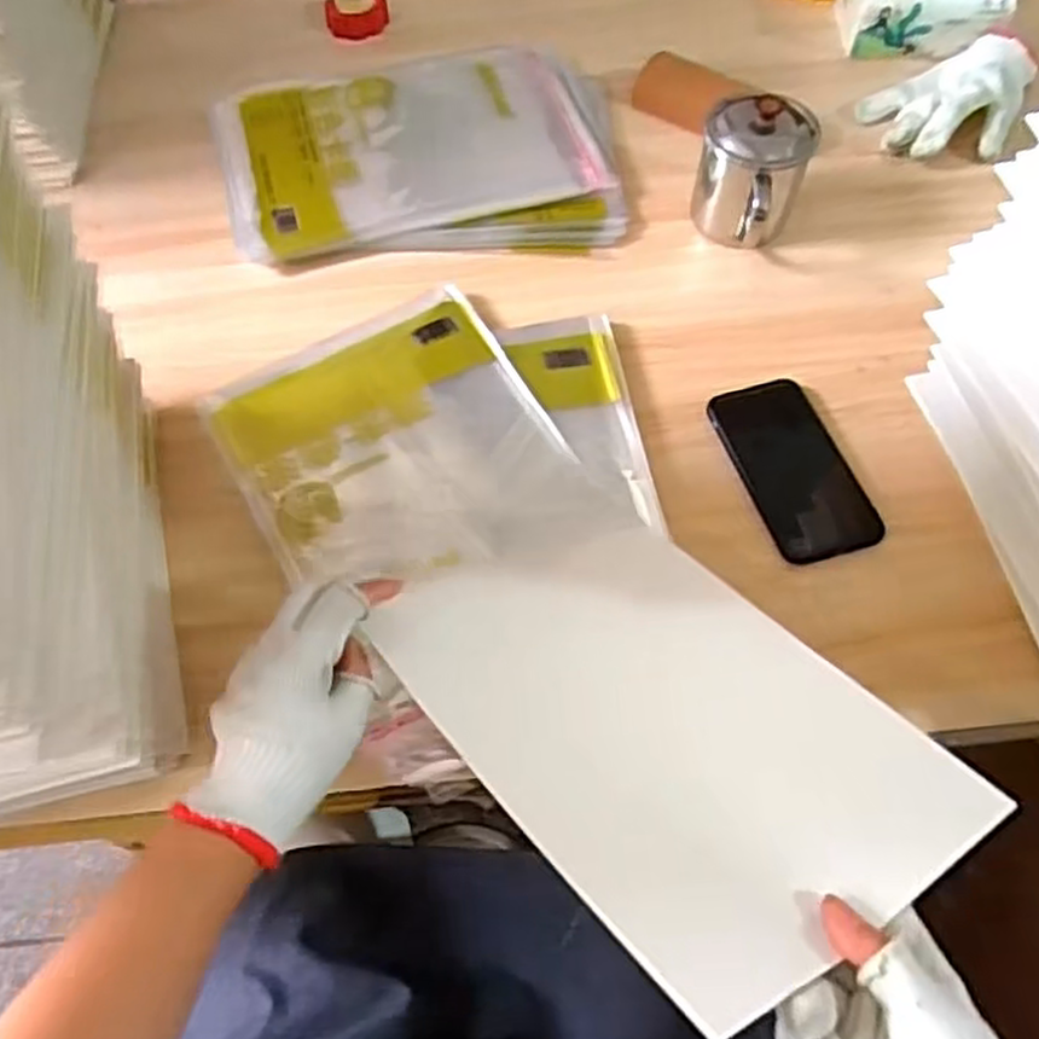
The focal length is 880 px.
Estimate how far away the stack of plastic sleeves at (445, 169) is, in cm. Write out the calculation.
Opposite edges: (223, 172), (610, 149)
True span ≈ 36.1 cm
Span in the image = √((610 - 223)² + (172 - 149)²) = 388 px
Depth = focal length · true span / span in the image = 880 · 36.1 / 388 = 81.9 cm
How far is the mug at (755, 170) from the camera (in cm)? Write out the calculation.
Opposite edges: (755, 95), (755, 248)
True span ≈ 12.6 cm
Span in the image = 248 - 95 = 153 px
Depth = focal length · true span / span in the image = 880 · 12.6 / 153 = 72.5 cm
